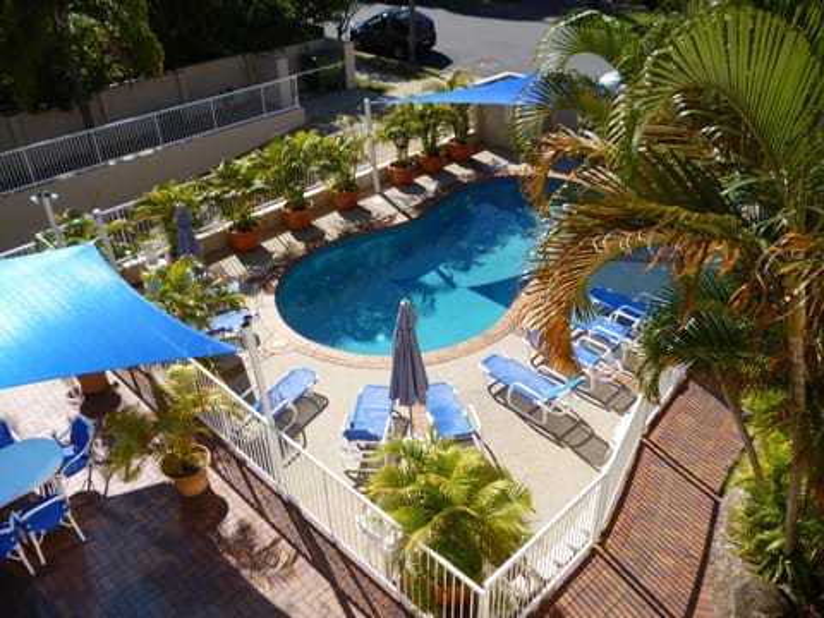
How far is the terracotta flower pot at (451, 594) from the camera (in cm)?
666.8
